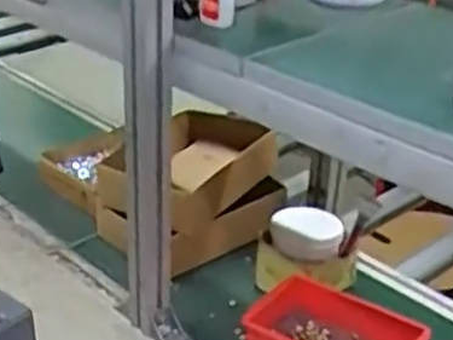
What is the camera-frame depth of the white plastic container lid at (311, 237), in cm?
110.8
